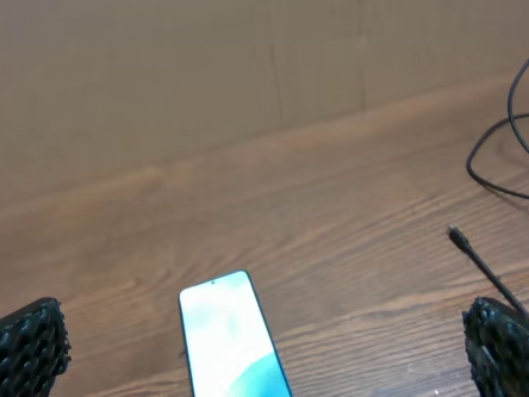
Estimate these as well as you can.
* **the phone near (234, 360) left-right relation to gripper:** left
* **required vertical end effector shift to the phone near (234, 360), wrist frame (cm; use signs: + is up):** -20.4
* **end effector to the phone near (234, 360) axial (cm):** 15.4
